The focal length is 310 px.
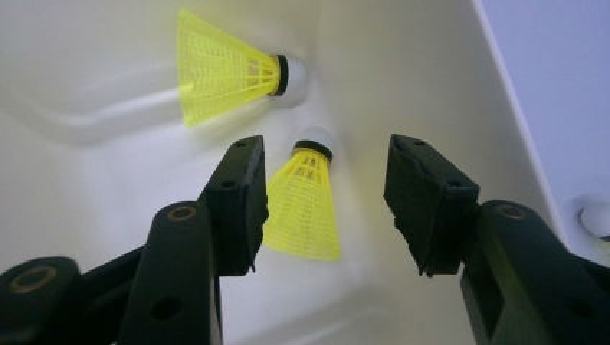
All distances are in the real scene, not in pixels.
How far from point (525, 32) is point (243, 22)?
23.3 cm

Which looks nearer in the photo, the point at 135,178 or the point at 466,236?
the point at 466,236

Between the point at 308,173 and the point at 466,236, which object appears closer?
the point at 466,236

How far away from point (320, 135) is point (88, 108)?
149 mm

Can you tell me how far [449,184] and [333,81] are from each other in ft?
0.499

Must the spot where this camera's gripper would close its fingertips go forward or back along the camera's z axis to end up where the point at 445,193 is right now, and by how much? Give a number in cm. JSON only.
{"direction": "back", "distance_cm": 3.3}

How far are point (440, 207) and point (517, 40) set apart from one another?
10.10 inches

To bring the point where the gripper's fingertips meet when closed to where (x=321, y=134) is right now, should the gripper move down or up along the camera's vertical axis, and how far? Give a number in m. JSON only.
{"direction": "up", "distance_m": 0.027}

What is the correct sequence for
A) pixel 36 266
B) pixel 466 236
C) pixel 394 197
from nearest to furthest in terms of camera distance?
pixel 36 266 → pixel 466 236 → pixel 394 197

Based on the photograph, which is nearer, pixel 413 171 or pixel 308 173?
pixel 413 171

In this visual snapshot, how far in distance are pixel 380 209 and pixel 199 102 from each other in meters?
0.136

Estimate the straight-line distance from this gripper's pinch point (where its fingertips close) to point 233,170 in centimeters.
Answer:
3.8

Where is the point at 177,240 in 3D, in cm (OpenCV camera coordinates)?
(-2.7, 1.5, 6.7)

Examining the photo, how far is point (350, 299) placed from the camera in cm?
21.4

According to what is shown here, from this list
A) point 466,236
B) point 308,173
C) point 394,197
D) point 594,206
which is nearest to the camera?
point 466,236

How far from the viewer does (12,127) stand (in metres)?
0.191

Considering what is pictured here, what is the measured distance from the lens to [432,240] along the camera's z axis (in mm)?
84

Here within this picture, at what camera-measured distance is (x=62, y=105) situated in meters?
0.195

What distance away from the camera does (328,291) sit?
0.212 metres

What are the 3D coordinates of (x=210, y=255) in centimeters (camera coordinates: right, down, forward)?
(-1.9, 1.7, 6.4)

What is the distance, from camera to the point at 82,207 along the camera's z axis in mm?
193

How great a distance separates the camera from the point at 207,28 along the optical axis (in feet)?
0.543

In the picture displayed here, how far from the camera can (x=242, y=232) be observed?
0.081 metres

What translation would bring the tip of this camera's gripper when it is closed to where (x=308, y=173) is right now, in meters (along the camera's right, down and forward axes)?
(-0.008, -0.002, 0.071)

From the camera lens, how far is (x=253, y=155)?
98 millimetres

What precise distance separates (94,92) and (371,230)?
20.4 centimetres

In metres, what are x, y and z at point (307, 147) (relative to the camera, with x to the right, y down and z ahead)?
(0.001, -0.016, 0.194)
